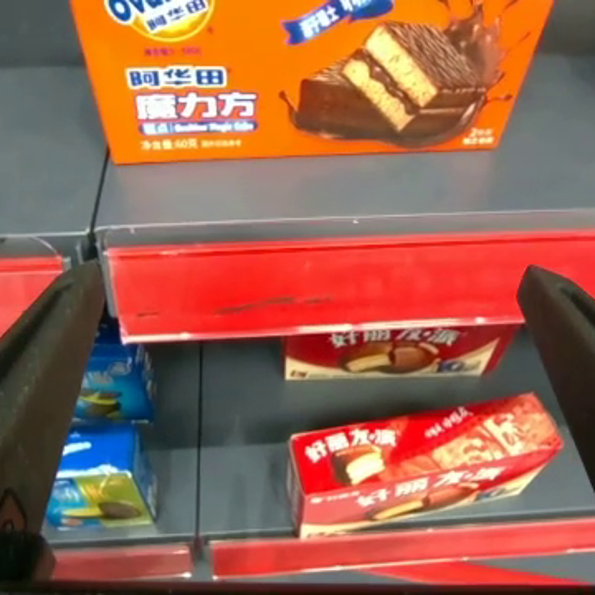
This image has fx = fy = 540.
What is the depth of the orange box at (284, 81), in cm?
21.6
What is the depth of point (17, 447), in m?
0.079
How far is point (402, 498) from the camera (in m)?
0.468
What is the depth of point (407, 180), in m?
0.232
